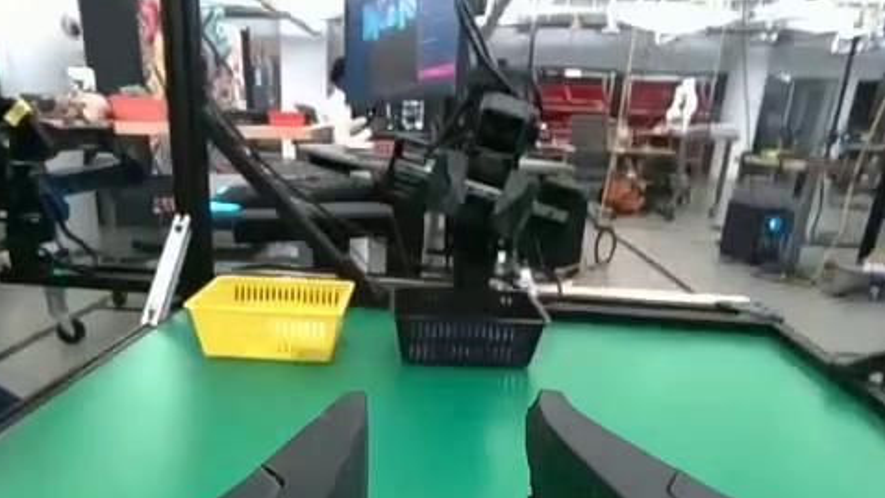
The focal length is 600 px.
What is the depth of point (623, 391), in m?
0.646
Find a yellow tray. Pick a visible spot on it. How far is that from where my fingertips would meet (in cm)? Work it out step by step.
Where the fingertips would meet: pixel (458, 419), depth ≈ 10.9 cm
Yellow tray: pixel (265, 317), depth ≈ 65.4 cm
Forward = object depth − fingertip depth = 65.4 − 10.9 = 54.5 cm
Right of the fingertips ≈ -15.7 cm
Down from the fingertips ≈ -1.8 cm
Distance = √(forward² + right² + down²) = √(54.5² + (-15.7)² + (-1.8)²) = 56.7 cm
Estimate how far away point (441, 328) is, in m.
0.661
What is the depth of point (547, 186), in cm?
59.4
